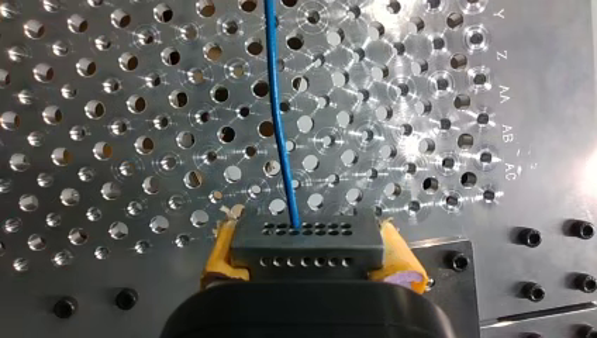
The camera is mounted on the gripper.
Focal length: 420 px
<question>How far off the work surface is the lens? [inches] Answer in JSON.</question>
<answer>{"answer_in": 8.4}</answer>
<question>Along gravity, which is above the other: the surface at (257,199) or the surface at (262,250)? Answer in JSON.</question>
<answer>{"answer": "surface at (262,250)"}</answer>
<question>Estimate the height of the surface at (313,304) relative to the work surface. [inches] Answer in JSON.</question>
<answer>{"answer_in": 5.5}</answer>
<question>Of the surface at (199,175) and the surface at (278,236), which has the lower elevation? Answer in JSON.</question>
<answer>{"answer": "surface at (199,175)"}</answer>
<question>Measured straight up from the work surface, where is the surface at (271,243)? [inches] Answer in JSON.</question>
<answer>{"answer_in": 4.1}</answer>
